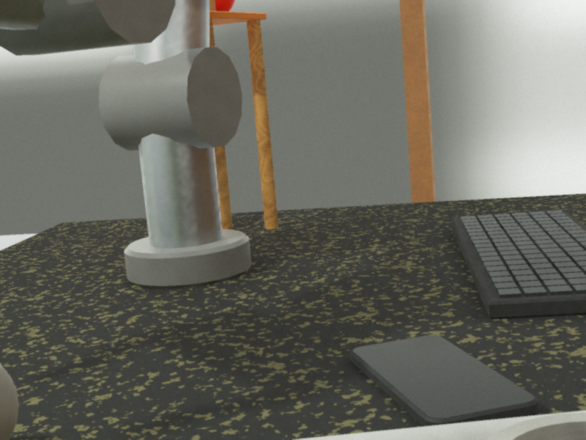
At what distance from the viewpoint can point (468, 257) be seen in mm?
826

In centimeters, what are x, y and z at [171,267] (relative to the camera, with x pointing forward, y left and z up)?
(84.6, 11.6, -4.5)

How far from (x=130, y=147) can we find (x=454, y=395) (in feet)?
1.618

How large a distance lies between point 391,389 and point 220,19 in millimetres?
604

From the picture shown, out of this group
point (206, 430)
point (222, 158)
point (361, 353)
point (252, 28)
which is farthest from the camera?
point (252, 28)

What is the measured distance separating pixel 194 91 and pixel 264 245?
0.257 metres

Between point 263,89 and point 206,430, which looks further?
point 263,89

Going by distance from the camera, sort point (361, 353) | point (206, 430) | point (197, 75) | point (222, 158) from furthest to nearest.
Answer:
point (222, 158) > point (197, 75) > point (361, 353) > point (206, 430)

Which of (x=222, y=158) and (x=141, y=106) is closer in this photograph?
(x=141, y=106)

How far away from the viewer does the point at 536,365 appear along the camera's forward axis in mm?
567

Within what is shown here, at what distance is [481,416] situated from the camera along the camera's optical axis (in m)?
0.480

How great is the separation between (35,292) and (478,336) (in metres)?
0.463

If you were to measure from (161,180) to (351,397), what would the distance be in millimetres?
388

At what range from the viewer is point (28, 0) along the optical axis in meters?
0.567

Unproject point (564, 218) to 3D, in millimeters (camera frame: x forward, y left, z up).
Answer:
(948, -290, 2)

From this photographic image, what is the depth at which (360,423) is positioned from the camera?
50.0 centimetres

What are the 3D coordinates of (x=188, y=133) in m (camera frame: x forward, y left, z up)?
(0.835, 0.098, 0.082)

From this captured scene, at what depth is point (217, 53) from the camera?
859 mm

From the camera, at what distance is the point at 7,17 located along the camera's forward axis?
57.2 cm

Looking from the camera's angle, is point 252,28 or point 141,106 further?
point 252,28

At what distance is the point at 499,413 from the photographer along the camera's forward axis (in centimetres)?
48.3

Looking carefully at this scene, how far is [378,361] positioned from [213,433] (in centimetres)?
12.6

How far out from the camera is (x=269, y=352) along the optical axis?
2.094 ft
